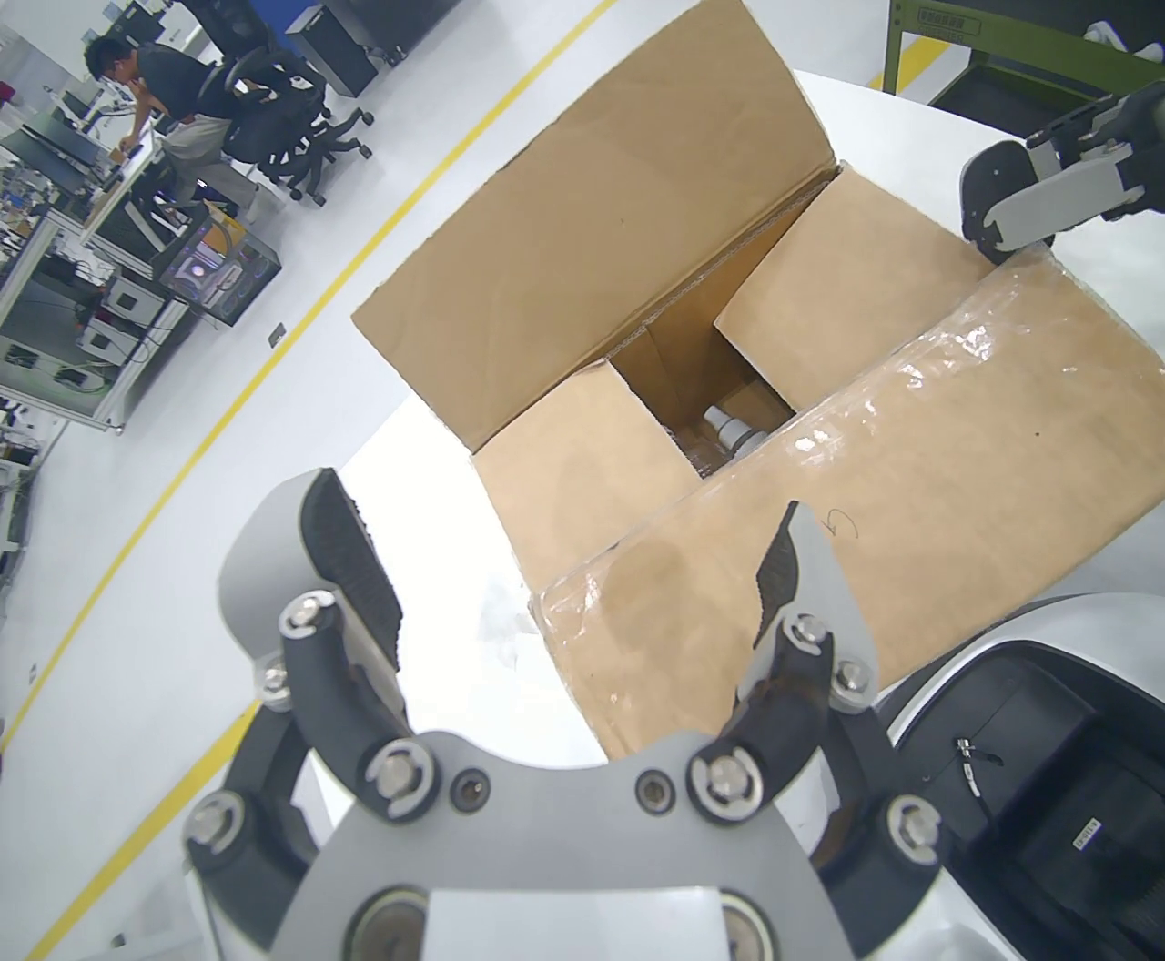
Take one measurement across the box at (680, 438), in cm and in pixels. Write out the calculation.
Real size ≈ 31.3 cm
Edge pixels: (518, 561), (952, 236)
Size in the image = sqrt((952 - 518)^2 + (561 - 236)^2) = 542 px
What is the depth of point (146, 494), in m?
2.159
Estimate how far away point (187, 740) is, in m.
1.482
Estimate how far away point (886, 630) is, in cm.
18.0
